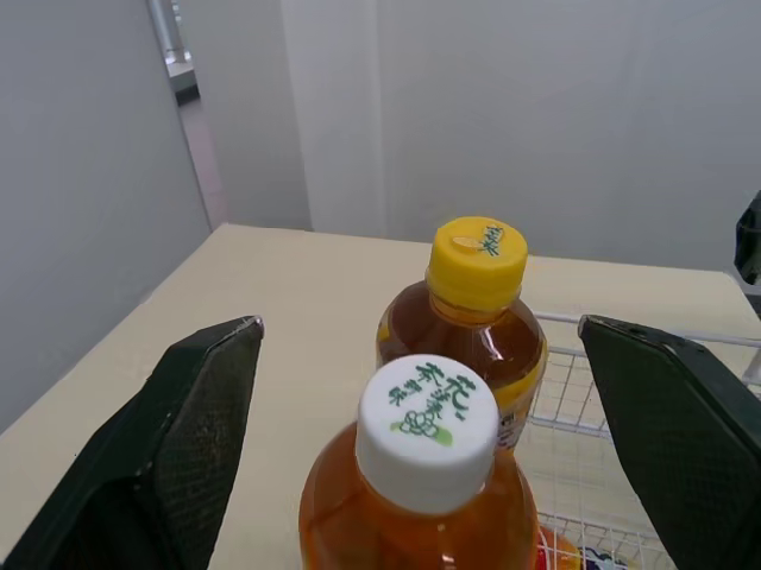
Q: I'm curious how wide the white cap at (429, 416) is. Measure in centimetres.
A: 2
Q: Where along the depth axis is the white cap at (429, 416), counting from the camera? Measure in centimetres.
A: 8
